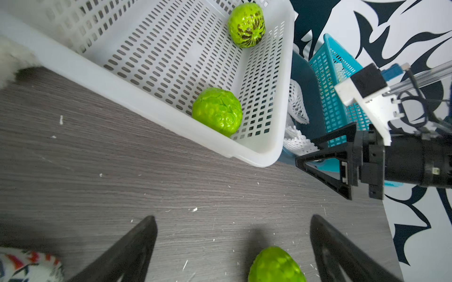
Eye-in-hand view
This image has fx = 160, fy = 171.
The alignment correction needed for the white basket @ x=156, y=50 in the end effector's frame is 113 mm left and 89 mm up.
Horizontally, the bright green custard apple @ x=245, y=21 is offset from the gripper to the right.
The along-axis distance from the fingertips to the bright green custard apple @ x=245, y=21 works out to 284 mm.
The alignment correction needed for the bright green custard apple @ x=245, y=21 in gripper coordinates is 29 mm right and 132 mm up.
